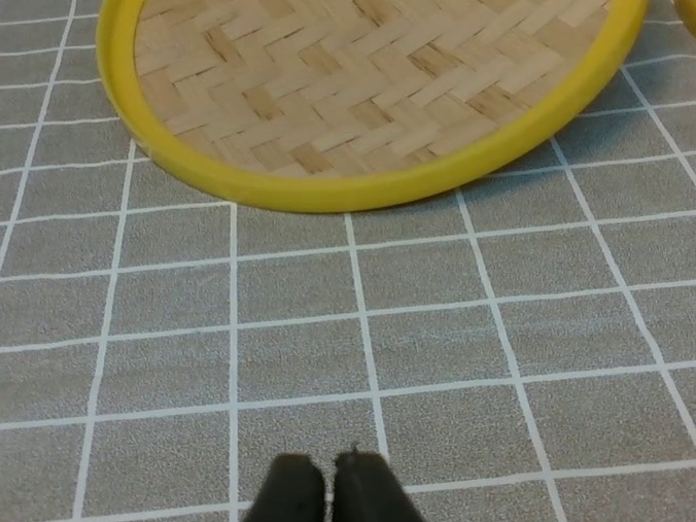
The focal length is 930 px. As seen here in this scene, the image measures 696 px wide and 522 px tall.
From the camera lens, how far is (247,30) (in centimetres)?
44.1

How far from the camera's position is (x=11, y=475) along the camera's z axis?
288 mm

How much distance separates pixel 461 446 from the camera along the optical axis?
0.955 feet

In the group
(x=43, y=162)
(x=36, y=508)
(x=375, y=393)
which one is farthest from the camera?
(x=43, y=162)

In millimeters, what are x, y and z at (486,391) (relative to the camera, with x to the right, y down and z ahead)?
(46, 43, 308)

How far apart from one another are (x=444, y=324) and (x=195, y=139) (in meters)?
0.146

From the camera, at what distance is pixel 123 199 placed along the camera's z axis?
39.8 centimetres

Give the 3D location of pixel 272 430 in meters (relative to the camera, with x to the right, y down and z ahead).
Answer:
(-0.024, 0.055, 0.298)

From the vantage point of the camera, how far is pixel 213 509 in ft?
0.904

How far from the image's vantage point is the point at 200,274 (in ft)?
1.176

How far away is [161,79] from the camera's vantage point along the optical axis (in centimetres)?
42.7

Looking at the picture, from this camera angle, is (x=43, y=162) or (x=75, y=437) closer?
(x=75, y=437)

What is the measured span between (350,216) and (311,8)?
12.1 cm

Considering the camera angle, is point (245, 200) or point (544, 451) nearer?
point (544, 451)

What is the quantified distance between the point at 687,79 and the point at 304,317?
0.773 feet

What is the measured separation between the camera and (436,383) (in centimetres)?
31.1

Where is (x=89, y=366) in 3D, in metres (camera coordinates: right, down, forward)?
(-0.091, 0.037, 0.323)

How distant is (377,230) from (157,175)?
106 mm

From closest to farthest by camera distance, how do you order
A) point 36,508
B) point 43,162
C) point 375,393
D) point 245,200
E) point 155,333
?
point 36,508 → point 375,393 → point 155,333 → point 245,200 → point 43,162

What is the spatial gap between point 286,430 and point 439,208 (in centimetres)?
12.9

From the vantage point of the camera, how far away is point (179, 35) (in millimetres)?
442

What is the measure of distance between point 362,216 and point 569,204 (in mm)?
84

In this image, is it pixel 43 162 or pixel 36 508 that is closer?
pixel 36 508
